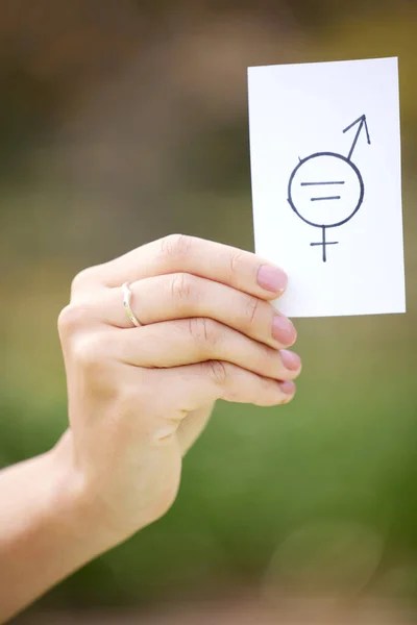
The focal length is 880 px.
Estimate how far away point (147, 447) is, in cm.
34.2
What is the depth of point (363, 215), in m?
0.336
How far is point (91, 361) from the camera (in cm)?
33.1
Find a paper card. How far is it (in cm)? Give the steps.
Pixel: (329, 183)
Edges: (317, 65), (342, 313)
Apparent span = sqrt((342 - 317)^2 + (313 - 65)^2) = 249 px
Real span: about 9.5 cm
Distance = focal length * real span / apparent span = 880 * 9.5 / 249 = 33.6 cm
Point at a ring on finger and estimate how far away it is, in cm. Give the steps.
Pixel: (127, 304)
Edges: (124, 283), (137, 327)
Apparent span = sqrt((137 - 124)^2 + (327 - 283)^2) = 46 px
Real span: about 1.7 cm
Distance = focal length * real span / apparent span = 880 * 1.7 / 46 = 32.5 cm
